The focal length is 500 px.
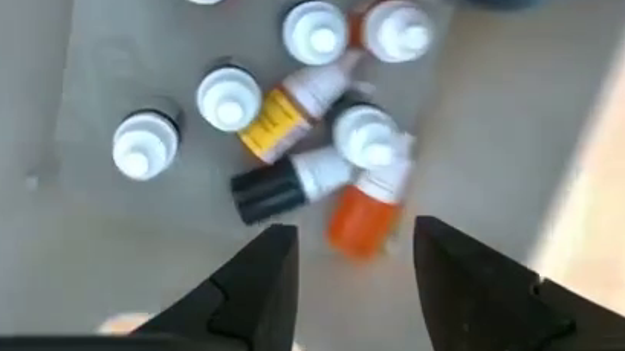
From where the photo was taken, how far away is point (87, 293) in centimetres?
14.5

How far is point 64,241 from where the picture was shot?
0.16m

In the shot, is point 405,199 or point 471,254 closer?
point 471,254

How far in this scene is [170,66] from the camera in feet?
0.54

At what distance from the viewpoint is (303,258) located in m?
0.19

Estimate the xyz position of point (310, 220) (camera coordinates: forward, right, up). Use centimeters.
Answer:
(18.8, -0.1, -1.7)

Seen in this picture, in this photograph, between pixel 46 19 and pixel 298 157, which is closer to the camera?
pixel 46 19

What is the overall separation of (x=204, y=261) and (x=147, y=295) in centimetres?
2.6

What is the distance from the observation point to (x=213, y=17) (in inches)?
6.33

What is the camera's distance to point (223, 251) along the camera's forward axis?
18.4 cm

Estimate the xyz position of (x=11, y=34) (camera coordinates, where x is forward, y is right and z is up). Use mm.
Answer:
(121, -75, 35)

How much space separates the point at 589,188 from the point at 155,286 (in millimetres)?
177

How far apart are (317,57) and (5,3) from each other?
77mm

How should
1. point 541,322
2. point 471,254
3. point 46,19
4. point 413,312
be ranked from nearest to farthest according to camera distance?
1. point 541,322
2. point 471,254
3. point 46,19
4. point 413,312

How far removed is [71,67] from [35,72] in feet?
0.07

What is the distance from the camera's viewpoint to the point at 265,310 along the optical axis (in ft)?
0.22

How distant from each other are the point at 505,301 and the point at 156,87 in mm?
135

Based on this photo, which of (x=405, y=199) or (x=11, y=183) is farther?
(x=405, y=199)

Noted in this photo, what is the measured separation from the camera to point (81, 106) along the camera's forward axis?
0.544 ft

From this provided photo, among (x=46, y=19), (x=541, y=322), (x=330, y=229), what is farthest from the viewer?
(x=330, y=229)

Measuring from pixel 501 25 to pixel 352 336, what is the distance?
10.6 centimetres

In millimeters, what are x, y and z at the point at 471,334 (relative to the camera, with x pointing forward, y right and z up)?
(80, 25, -25)

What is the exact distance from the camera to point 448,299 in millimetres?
88
